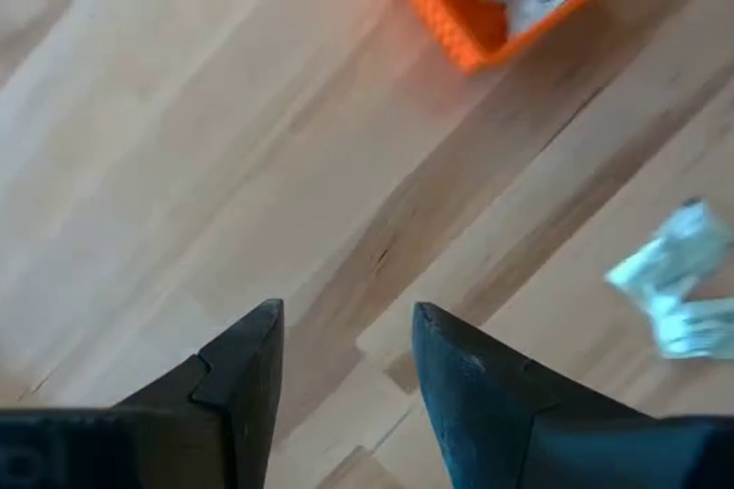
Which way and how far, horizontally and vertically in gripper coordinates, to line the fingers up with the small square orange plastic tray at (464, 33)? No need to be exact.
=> You'd move 6 centimetres to the right and 8 centimetres up.
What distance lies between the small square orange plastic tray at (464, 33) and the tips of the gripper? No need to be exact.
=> I'd put it at 15 centimetres.
